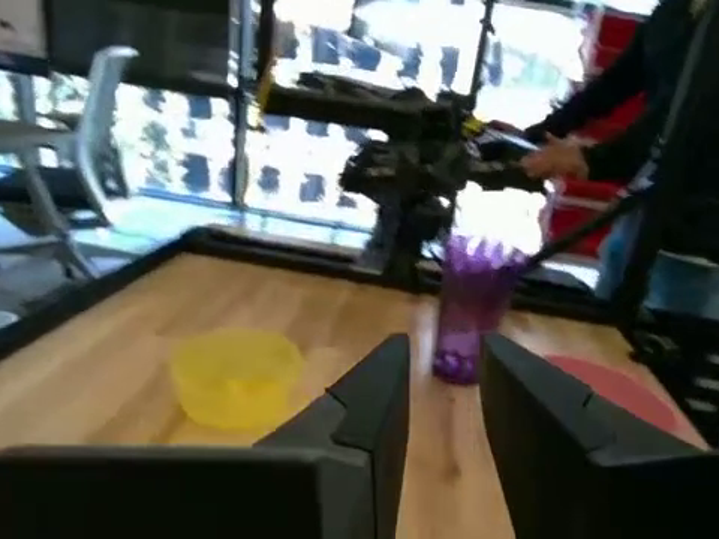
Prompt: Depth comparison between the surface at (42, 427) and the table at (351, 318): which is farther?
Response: the table at (351, 318)

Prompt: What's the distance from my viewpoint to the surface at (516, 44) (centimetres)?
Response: 313.0 centimetres

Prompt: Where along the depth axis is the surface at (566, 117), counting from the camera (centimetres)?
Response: 129.8 centimetres

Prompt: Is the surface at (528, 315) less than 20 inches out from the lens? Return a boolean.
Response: false

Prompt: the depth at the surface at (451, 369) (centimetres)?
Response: 54.4 centimetres

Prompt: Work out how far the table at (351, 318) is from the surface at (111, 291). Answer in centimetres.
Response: 31.6 centimetres

